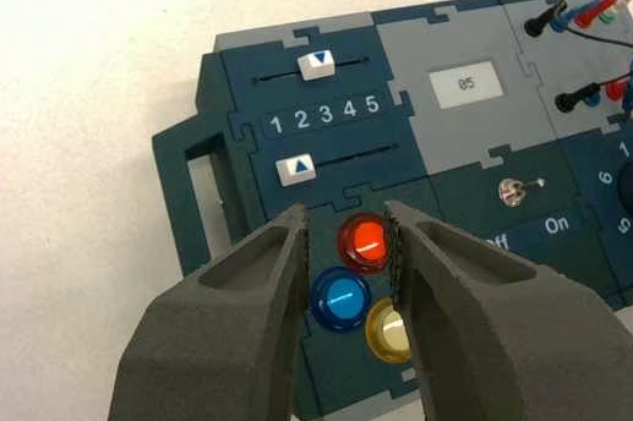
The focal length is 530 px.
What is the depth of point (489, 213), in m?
0.321
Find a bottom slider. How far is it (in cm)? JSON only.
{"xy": [296, 168], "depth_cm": 29.3}
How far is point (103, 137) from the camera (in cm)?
35.9
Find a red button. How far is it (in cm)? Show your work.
Location: (364, 239)
Edges: (363, 212), (363, 272)
Span in pixels = 272 - 212 = 60 px
Physical span ≈ 3.2 cm
Distance from the camera = focal length × physical span / span in pixels = 530 × 3.2 / 60 = 28.3 cm
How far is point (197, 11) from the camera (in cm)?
40.5
